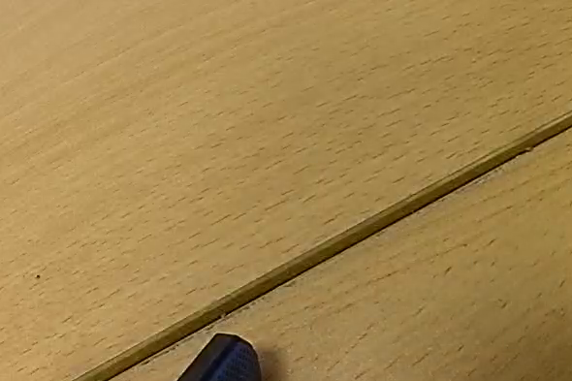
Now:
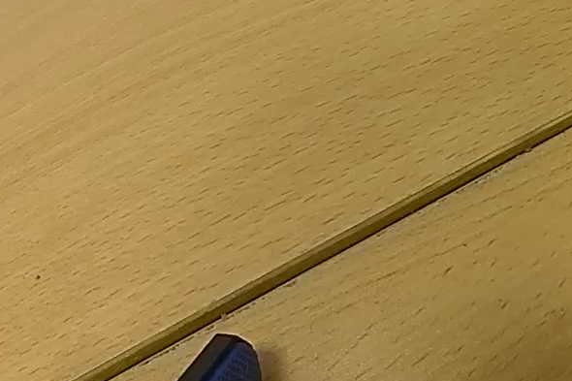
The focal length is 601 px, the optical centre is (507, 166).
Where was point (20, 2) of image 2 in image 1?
out of view
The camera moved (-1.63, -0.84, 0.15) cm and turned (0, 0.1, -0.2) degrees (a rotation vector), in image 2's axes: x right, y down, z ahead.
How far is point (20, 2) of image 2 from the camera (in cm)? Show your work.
In image 1: out of view, so can't triangulate
Estimated depth ≈ 19.5 cm
